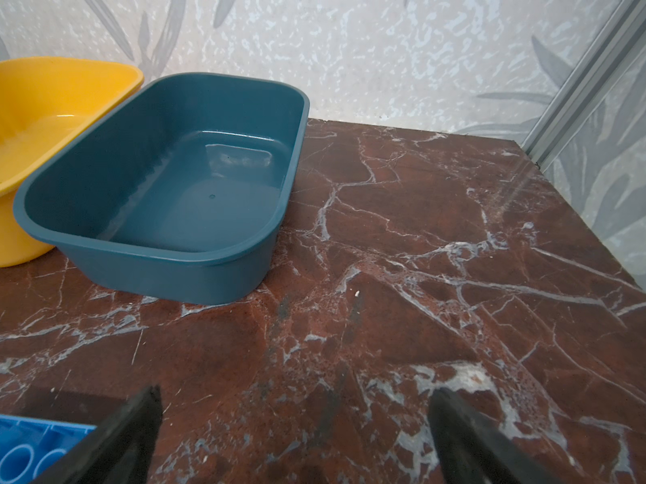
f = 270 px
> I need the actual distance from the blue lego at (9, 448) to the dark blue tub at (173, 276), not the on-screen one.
10.4cm
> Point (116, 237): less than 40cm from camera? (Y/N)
Y
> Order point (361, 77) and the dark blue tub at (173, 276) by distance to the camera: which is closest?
The dark blue tub at (173, 276)
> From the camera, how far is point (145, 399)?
7.9cm
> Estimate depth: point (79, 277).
18.4cm
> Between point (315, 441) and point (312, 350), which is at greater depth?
Point (312, 350)
